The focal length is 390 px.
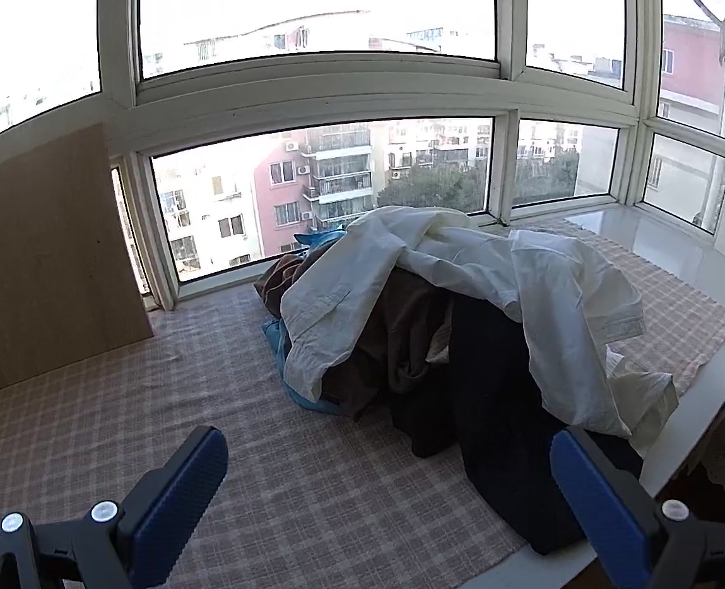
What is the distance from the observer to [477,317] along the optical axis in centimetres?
44.3

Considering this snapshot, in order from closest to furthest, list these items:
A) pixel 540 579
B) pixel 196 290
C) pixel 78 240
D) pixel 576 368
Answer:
1. pixel 540 579
2. pixel 576 368
3. pixel 78 240
4. pixel 196 290

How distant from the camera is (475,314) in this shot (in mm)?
446

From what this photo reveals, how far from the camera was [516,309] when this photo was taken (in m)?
0.413

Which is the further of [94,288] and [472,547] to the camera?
[94,288]

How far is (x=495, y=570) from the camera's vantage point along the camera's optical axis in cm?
29.7

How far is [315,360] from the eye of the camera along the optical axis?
0.435 m

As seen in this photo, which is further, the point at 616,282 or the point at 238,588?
the point at 616,282

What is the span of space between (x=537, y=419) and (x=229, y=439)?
15.18 inches

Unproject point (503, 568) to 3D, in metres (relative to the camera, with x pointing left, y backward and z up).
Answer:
(-0.136, -0.297, -0.271)

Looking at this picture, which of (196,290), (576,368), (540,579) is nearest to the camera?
(540,579)

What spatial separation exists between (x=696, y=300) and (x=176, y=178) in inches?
46.95

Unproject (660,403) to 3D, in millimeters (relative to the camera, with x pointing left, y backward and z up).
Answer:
(-388, -382, -138)

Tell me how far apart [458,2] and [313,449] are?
0.999 meters

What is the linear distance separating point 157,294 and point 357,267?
490mm

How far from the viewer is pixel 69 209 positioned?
1.712 feet

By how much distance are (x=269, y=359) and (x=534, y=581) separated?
0.486 m

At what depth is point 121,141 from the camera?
55.1cm

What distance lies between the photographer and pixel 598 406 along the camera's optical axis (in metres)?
0.365

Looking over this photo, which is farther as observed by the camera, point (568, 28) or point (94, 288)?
point (568, 28)

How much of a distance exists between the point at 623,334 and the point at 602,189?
118.8 cm

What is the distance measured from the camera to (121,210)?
24.00 inches

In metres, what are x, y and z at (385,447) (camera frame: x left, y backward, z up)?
(-0.027, -0.448, -0.186)
